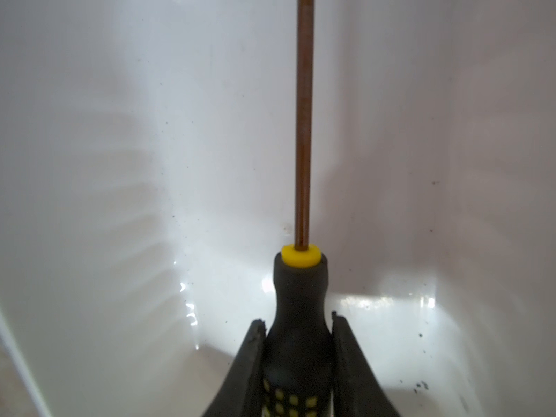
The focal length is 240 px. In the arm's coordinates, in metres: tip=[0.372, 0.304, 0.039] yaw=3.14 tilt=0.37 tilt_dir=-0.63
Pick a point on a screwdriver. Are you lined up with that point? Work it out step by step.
Screwdriver: at (297, 362)
Where the gripper would land: (305, 343)
Error right in the image ≈ 0.002 m
Error up in the image ≈ 0.010 m (measured parallel to the ground, though from here the point appears below the landing spot)
Image right, in the arm's axes = (cos(yaw), sin(yaw)) = (cos(3.14), sin(3.14)) = (-1.000, 0.002)
Image up, in the arm's axes = (-sin(yaw), cos(yaw)) = (-0.002, -1.000)
Move = error right · image right + error up · image up = 0.002 · (-1.000, 0.002) + 0.010 · (-0.002, -1.000) = (-0.002, -0.010) m
Goal = tip + move = (0.372, 0.304) + (-0.002, -0.010) = (0.370, 0.294) m
Distance to move = √((-0.002)² + (-0.010)²) = 0.010 m
Lined up (within 0.02 m)? 0.010 < 0.02, so yes
